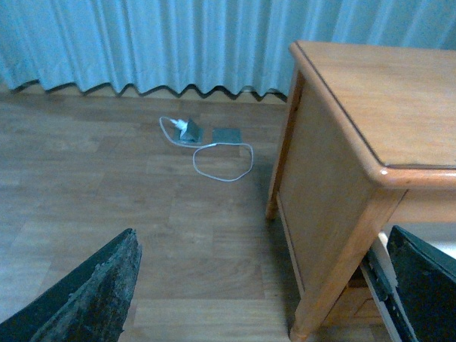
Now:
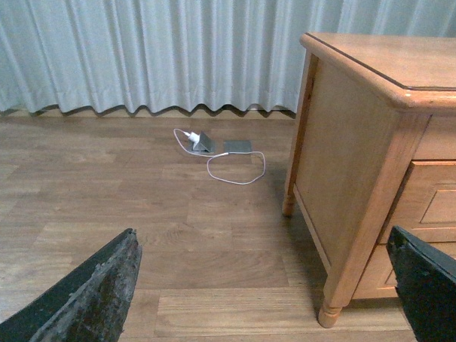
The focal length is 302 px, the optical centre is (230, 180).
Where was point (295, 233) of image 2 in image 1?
[277, 240]
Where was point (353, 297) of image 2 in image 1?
[322, 324]
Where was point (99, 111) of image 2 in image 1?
[83, 89]
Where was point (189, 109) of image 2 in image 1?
[178, 91]
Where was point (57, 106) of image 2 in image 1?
[38, 82]
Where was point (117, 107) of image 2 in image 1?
[102, 85]
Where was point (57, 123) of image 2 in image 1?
[39, 102]
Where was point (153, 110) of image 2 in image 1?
[140, 90]
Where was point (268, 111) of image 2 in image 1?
[262, 95]
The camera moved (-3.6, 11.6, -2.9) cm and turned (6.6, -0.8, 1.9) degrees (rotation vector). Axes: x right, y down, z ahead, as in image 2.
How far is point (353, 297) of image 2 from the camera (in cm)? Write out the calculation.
In image 1: (322, 324)
Lens distortion: small
Corrected for the turn = (322, 324) rotated by (-6.6, 0.8, -1.9) degrees = (338, 367)
Disparity in y = 367 - 297 = 70 px
Pixels from centre = 367 - 180 = 187 px
Depth = (focal length · move down - pixels from centre · move ahead) / disparity = (302 · 11.6 - 187 · (-2.9)) / 70 = (3503.2 - (-542.3)) / 70 = 4045.5 / 70 = 57.8 cm
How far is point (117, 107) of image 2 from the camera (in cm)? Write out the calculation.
In image 1: (102, 85)
Lens distortion: small
Corrected for the turn = (102, 85) rotated by (-6.6, 0.8, -1.9) degrees = (108, 127)
Disparity in y = 127 - 107 = 20 px
Pixels from centre = 127 - 180 = -53 px
Depth = (focal length · move down - pixels from centre · move ahead) / disparity = (302 · 11.6 - (-53) · (-2.9)) / 20 = (3503.2 - 153.7) / 20 = 3349.5 / 20 = 167.5 cm
